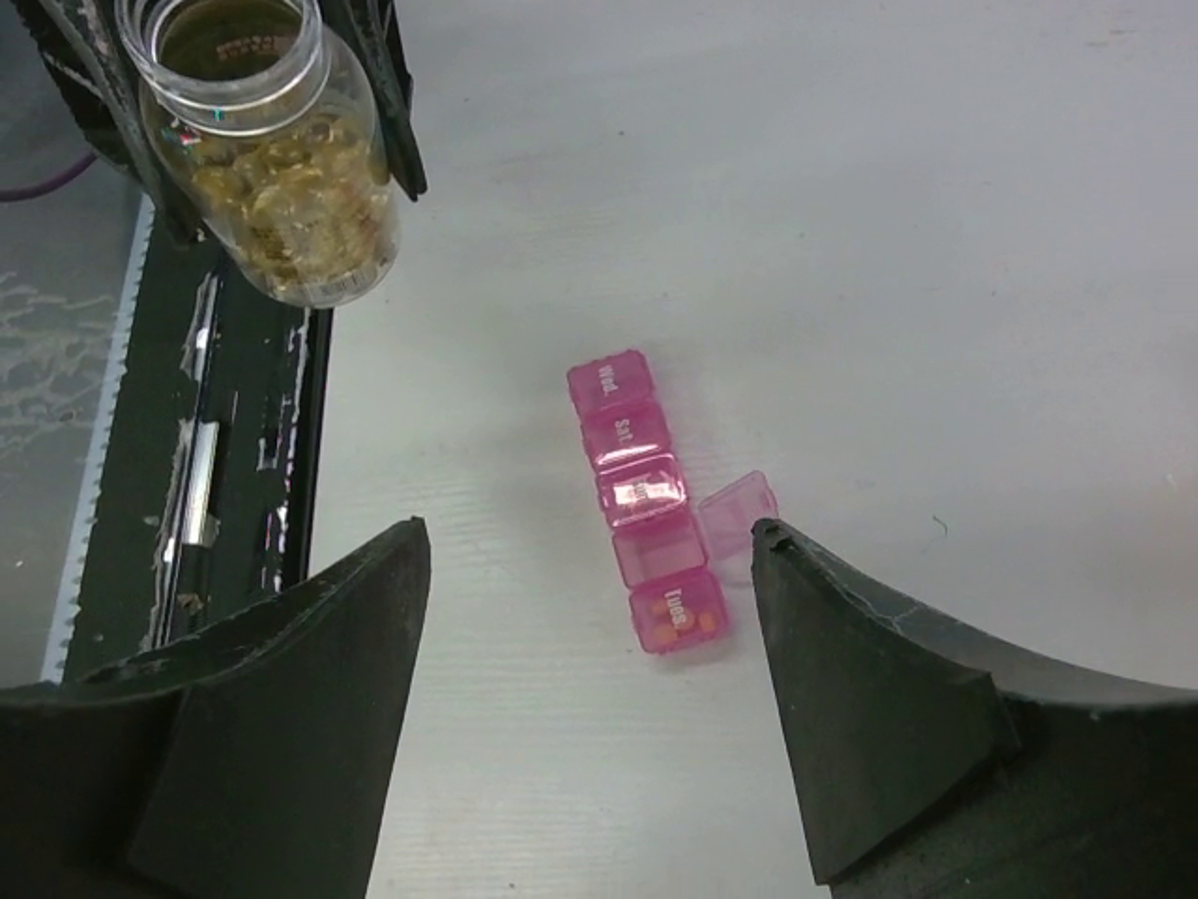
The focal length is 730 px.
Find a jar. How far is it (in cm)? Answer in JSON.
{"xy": [259, 117], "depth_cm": 14.8}
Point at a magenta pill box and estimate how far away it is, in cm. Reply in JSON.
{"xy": [663, 544], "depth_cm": 32.3}
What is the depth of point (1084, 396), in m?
0.338
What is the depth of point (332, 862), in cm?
9.6
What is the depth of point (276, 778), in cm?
7.9
